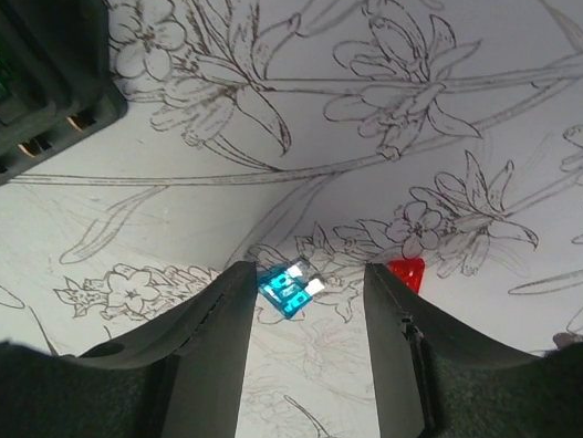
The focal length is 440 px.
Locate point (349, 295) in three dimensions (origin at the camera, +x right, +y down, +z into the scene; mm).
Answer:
(21, 28, 160)

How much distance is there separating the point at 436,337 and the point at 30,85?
3.92 inches

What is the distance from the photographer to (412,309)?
99 mm

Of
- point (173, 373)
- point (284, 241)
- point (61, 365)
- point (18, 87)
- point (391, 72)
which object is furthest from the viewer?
point (284, 241)

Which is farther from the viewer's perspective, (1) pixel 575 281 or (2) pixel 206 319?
(1) pixel 575 281

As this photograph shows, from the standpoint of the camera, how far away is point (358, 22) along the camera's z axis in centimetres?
11.7

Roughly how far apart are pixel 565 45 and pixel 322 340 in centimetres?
12.9

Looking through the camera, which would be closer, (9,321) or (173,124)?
(173,124)

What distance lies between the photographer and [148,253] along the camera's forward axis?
5.87 inches

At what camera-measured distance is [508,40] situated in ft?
0.392

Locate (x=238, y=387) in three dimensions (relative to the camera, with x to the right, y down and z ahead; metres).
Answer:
(-0.014, 0.046, 0.120)

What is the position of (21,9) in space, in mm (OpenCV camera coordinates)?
(-58, -45, 96)

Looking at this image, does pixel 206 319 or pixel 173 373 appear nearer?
pixel 173 373

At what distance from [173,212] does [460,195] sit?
0.095 metres

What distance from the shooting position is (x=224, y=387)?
0.324 feet

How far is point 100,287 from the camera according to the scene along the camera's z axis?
0.508ft

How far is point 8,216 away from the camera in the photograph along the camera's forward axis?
14.1 centimetres

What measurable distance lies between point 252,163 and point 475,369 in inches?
3.81

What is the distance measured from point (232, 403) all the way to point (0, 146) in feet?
0.270

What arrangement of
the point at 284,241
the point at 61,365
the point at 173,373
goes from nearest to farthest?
the point at 61,365, the point at 173,373, the point at 284,241

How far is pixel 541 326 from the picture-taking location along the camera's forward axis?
0.172 metres

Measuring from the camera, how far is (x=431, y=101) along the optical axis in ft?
0.417

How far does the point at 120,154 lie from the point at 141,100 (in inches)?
0.72
